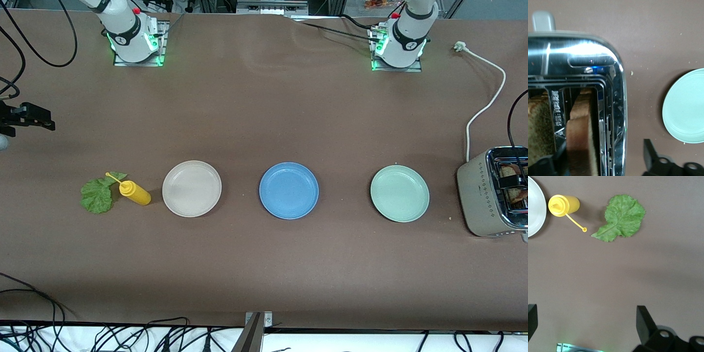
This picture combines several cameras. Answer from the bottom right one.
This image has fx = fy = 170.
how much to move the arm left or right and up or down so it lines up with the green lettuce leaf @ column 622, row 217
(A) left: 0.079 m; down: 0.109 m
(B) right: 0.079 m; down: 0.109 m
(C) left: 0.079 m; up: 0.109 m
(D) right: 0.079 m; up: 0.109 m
(D) right: 0.079 m; up: 0.109 m

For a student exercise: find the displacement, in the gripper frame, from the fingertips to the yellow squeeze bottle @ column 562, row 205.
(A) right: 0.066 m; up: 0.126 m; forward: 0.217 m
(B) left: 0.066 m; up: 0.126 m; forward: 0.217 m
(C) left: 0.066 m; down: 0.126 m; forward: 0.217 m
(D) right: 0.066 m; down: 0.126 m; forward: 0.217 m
(B) left: 0.066 m; up: 0.126 m; forward: 0.217 m

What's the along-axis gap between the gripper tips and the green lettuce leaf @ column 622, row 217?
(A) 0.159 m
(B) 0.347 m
(B) 0.347 m

